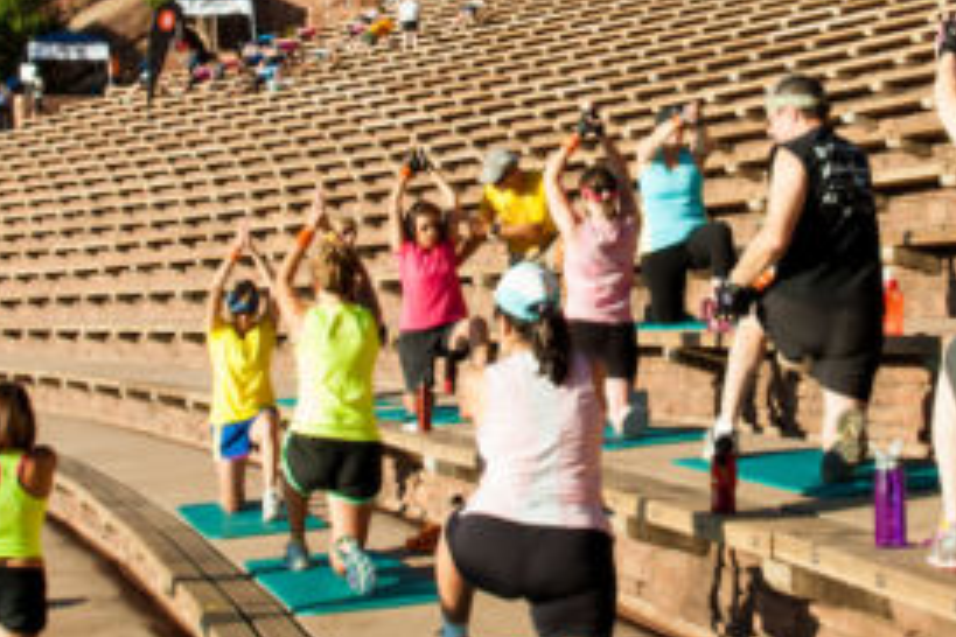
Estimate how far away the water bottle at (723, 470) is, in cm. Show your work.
Opposite edges: (723, 435), (723, 516)
Physical span ~ 27.6 cm
Span in the image = 516 - 435 = 81 px
Focal length ~ 1700 px
Depth = focal length * physical span / span in the image = 1700 * 27.6 / 81 = 579.3 cm
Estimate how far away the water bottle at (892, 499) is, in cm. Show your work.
Opposite edges: (890, 448), (889, 550)
Physical span ~ 30.0 cm
Span in the image = sqrt((890 - 889)**2 + (550 - 448)**2) = 102 px
Depth = focal length * physical span / span in the image = 1700 * 30.0 / 102 = 500.0 cm
